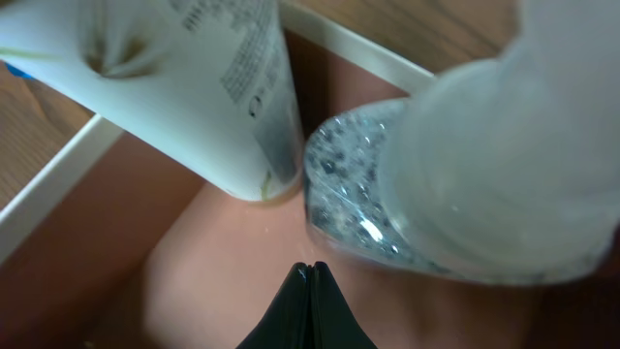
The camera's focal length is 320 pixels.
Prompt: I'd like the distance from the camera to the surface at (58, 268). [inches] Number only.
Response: 4.6

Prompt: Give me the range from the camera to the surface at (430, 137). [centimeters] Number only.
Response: 11.1

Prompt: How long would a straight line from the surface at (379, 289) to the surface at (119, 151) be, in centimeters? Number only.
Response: 13.7

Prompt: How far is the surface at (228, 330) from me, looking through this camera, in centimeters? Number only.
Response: 16.3

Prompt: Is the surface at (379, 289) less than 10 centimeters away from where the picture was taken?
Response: No

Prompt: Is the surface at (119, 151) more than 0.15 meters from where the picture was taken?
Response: No

